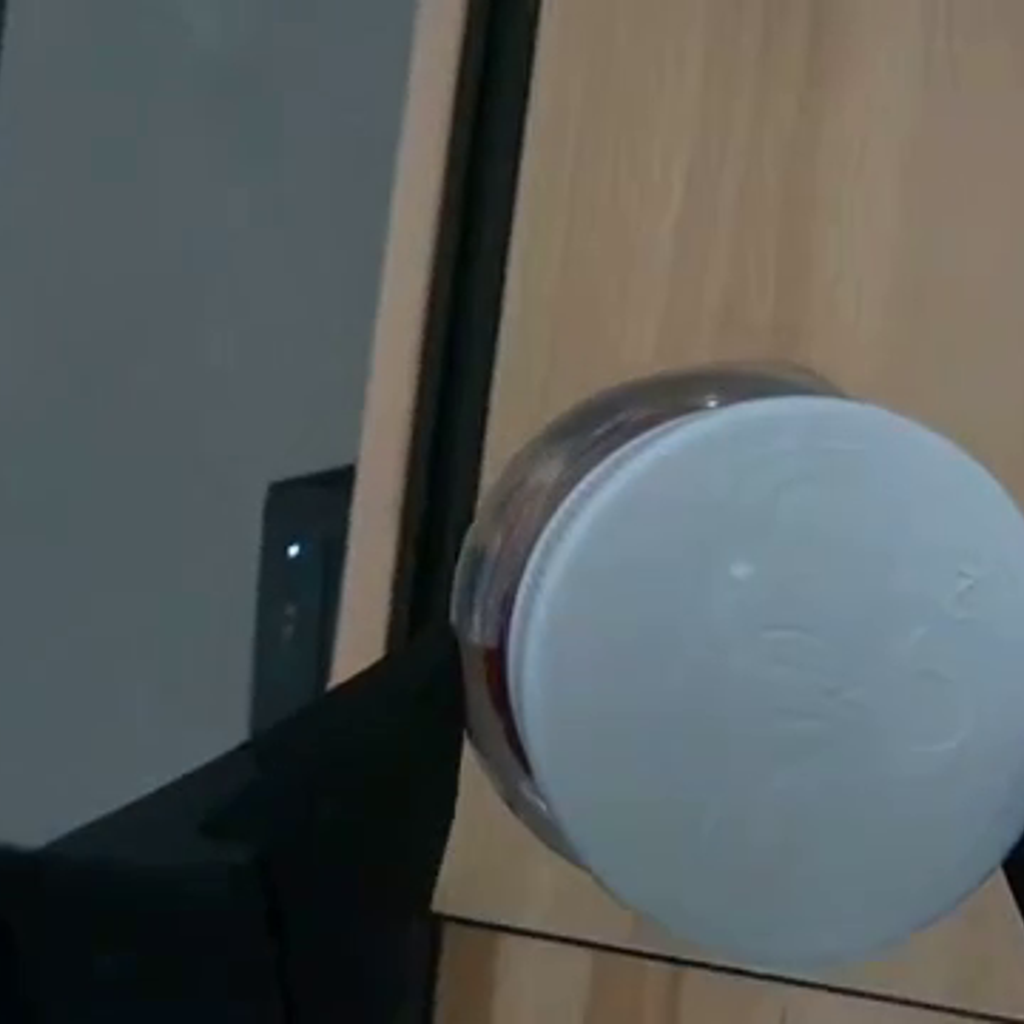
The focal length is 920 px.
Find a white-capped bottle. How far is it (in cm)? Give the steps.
Position in the image: (766, 678)
Opposite edges: (609, 889), (909, 420)
Size in pixels = √((909 − 609)² + (889 − 420)²) = 557 px
Physical size ≈ 4.7 cm
Depth = focal length × physical size / size in pixels = 920 × 4.7 / 557 = 7.8 cm
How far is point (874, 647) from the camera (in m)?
0.078
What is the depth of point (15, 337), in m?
1.228
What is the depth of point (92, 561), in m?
1.207
